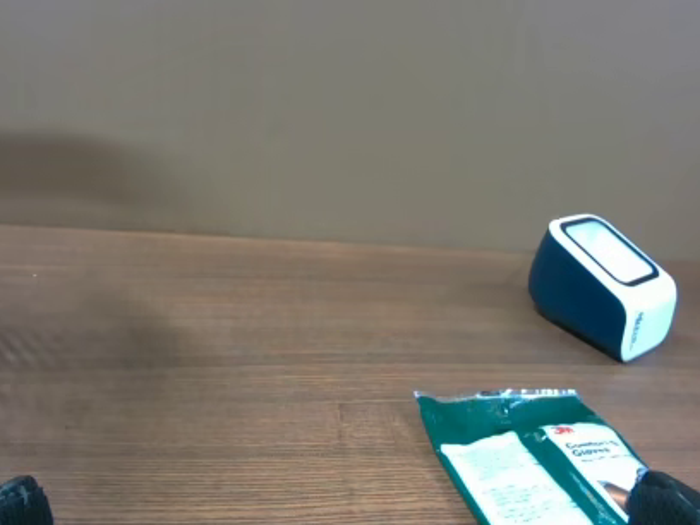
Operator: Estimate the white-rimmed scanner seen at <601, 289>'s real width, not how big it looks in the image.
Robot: 132 mm
